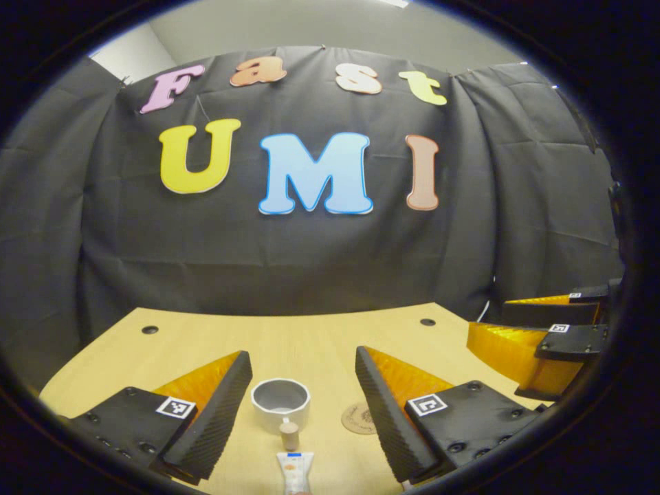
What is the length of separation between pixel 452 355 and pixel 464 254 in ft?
1.39

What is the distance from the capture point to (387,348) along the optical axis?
1.694ft

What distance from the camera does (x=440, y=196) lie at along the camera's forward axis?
0.74 meters

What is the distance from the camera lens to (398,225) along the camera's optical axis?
28.31 inches

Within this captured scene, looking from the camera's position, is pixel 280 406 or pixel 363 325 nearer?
pixel 280 406

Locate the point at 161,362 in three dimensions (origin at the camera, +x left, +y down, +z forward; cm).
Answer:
(38.8, 31.4, 33.5)

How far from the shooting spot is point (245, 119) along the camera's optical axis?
59.2 centimetres

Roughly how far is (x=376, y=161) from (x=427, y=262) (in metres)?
0.44

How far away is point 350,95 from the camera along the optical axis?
2.032 feet

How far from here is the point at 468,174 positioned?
674mm

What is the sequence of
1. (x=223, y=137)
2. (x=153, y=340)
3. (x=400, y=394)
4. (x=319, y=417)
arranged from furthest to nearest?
(x=223, y=137) > (x=153, y=340) > (x=319, y=417) > (x=400, y=394)

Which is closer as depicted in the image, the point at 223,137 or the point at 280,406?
the point at 280,406

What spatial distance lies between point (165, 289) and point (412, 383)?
0.87 metres

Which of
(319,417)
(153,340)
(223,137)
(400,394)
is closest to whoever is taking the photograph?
(400,394)

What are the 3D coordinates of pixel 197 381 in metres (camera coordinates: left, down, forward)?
(0.064, 0.077, 0.076)

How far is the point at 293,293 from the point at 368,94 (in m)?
0.89

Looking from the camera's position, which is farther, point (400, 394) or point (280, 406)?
point (280, 406)

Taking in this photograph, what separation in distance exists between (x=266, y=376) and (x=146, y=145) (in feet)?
3.17

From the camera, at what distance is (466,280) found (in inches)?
27.92

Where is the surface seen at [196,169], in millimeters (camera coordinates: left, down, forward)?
(436, -305, 597)

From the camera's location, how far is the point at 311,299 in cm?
71.8

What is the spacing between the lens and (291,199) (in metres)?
0.66

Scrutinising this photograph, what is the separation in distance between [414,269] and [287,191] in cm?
52.9
